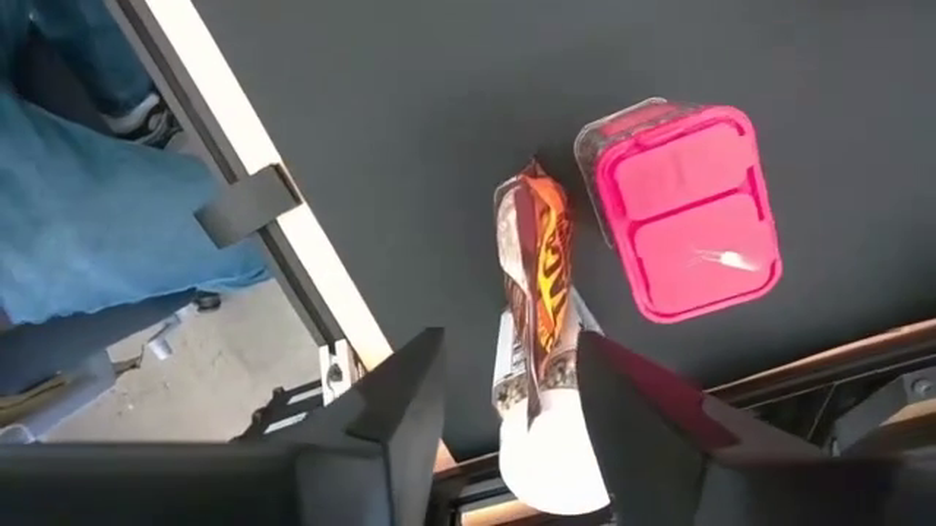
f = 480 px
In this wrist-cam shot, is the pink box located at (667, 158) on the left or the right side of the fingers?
right

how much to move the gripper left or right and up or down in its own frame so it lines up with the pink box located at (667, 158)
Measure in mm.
50 to the right, then 35 up

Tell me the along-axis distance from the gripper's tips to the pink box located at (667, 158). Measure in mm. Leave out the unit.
50

